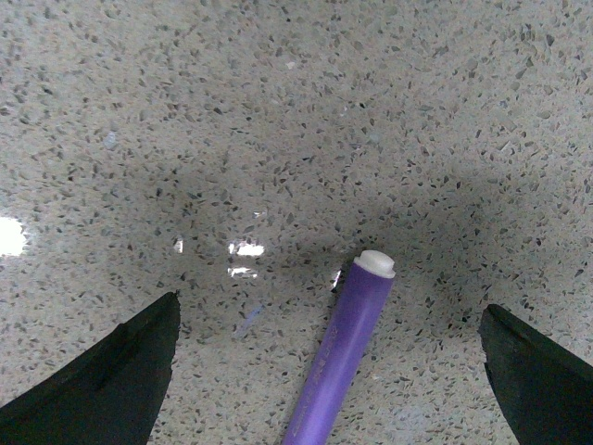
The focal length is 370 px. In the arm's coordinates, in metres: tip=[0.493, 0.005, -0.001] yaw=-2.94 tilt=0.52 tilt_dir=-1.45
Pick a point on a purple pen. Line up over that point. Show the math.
Purple pen: pixel (369, 282)
Where the gripper would land: (314, 285)
Offset right in the image ~ 0.016 m
Offset up in the image ~ 0.004 m
Image right, in the arm's axes = (cos(yaw), sin(yaw)) = (cos(-2.94), sin(-2.94)) = (-0.980, -0.200)
Image up, in the arm's axes = (-sin(yaw), cos(yaw)) = (0.200, -0.980)
Move = offset right * image right + offset up * image up = 0.016 * (-0.980, -0.200) + 0.004 * (0.200, -0.980) = (-0.015, -0.007) m
Goal = tip + move = (0.493, 0.005) + (-0.015, -0.007) = (0.478, -0.002) m
Length of the move = sqrt((-0.015)**2 + (-0.007)**2) = 0.017 m
Lined up before moving (within 0.02 m)? 0.017 < 0.02, so yes
